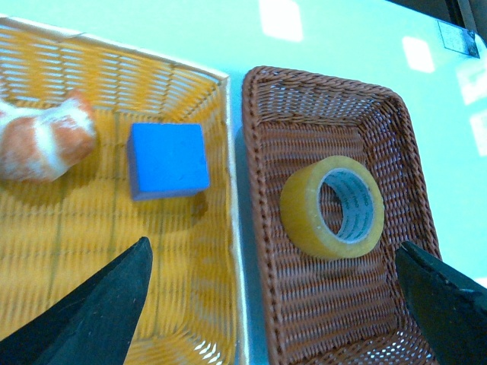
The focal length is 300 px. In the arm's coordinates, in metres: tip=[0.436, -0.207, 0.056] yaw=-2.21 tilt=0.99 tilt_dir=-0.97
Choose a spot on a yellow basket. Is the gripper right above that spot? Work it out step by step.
Yellow basket: at (66, 226)
Spot straight below the gripper: (145, 286)
Gap right in the image ≈ -0.073 m
Gap up in the image ≈ 0.047 m
Image right, in the arm's axes = (cos(yaw), sin(yaw)) = (cos(-2.21), sin(-2.21)) = (-0.597, -0.803)
Image up, in the arm's axes = (-sin(yaw), cos(yaw)) = (0.803, -0.597)
Move = gap right × image right + gap up × image up = -0.073 × (-0.597, -0.803) + 0.047 × (0.803, -0.597) = (0.081, 0.031) m
Goal = tip + move = (0.436, -0.207) + (0.081, 0.031) = (0.517, -0.176) m
Distance to move = √(0.081² + 0.031²) = 0.087 m
Lined up (within 0.02 m)? 0.087 ≥ 0.02, so no
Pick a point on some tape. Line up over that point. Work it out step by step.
Tape: at (355, 188)
Spot straight below the gripper: (145, 286)
Gap right in the image ≈ 0.212 m
Gap up in the image ≈ 0.115 m
Image right, in the arm's axes = (cos(yaw), sin(yaw)) = (cos(-2.21), sin(-2.21)) = (-0.597, -0.803)
Image up, in the arm's axes = (-sin(yaw), cos(yaw)) = (0.803, -0.597)
Move = gap right × image right + gap up × image up = 0.212 × (-0.597, -0.803) + 0.115 × (0.803, -0.597) = (-0.034, -0.239) m
Goal = tip + move = (0.436, -0.207) + (-0.034, -0.239) = (0.402, -0.446) m
Distance to move = √((-0.034)² + (-0.239)²) = 0.241 m
Lined up before the move (within 0.02 m)? 0.241 ≥ 0.02, so no
